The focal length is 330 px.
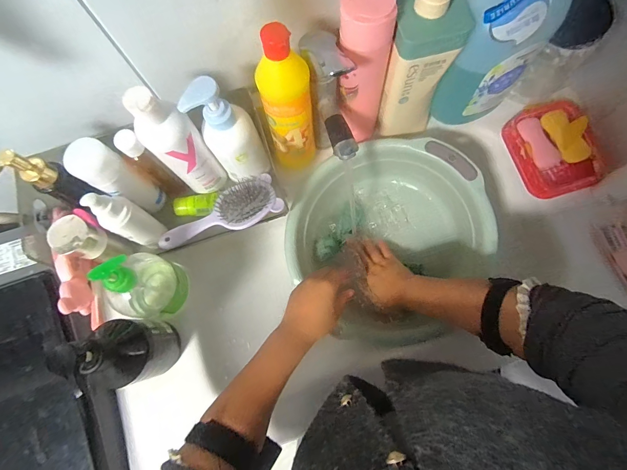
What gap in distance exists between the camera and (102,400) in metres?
0.442

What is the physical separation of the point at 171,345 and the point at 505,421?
1.289 ft

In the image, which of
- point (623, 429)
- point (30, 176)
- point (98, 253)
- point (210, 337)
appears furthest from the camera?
point (210, 337)

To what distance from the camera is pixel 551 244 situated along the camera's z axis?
0.507 metres

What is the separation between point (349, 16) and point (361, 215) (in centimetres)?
32.5

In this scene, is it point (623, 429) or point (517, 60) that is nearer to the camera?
point (623, 429)

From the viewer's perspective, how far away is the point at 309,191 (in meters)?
0.527

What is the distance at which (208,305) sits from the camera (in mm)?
519

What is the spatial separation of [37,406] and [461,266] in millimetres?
617

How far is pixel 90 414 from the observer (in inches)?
16.79

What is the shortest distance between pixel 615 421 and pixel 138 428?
511mm

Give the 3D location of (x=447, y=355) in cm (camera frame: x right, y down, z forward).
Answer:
(17.7, 16.0, 44.1)

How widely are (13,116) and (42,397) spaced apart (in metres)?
0.431

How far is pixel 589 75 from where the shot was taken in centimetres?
49.4

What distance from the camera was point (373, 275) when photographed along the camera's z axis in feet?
1.755

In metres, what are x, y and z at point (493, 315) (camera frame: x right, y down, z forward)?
(0.194, 0.087, 0.360)

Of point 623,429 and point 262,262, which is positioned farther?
point 262,262

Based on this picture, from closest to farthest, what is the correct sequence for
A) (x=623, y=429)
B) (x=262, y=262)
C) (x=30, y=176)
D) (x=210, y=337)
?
(x=623, y=429) < (x=30, y=176) < (x=210, y=337) < (x=262, y=262)

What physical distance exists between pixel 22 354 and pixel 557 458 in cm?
56.6

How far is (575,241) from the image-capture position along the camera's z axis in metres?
0.495

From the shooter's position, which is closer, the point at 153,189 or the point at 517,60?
the point at 517,60

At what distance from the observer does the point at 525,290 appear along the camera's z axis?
0.341 meters

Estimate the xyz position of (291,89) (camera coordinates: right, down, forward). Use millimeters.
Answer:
(-24, -161, 369)
